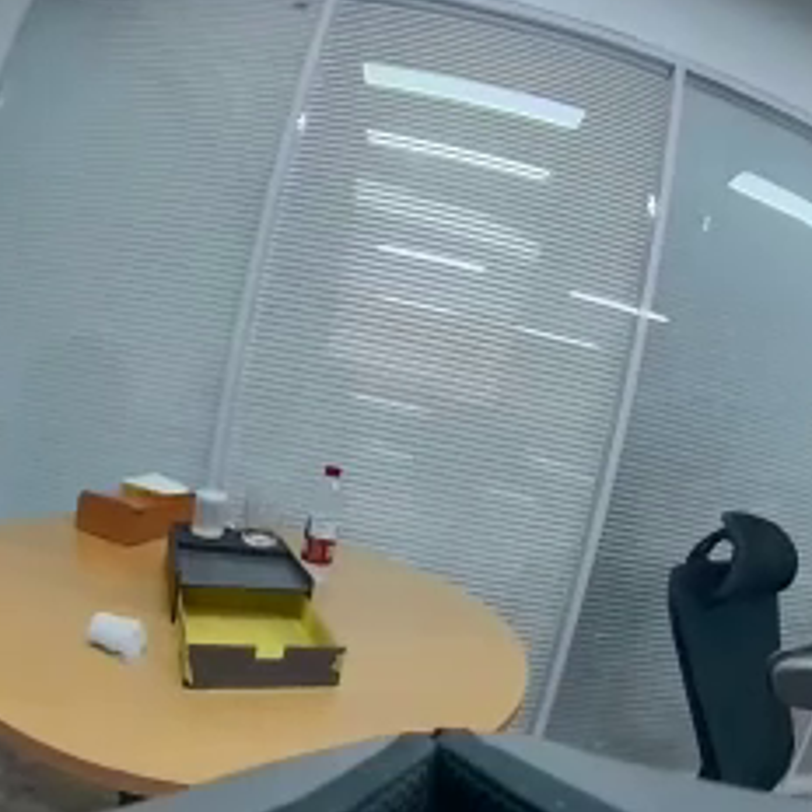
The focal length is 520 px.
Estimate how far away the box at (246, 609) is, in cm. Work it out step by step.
Actual size ≈ 21.5 cm
Edges: (173, 609), (316, 609)
Size in pixels = 316 - 173 = 143 px
Distance = focal length * actual size / size in pixels = 520 * 21.5 / 143 = 78.2 cm
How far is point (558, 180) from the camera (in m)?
1.387
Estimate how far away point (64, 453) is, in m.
1.409
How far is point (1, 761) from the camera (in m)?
1.071
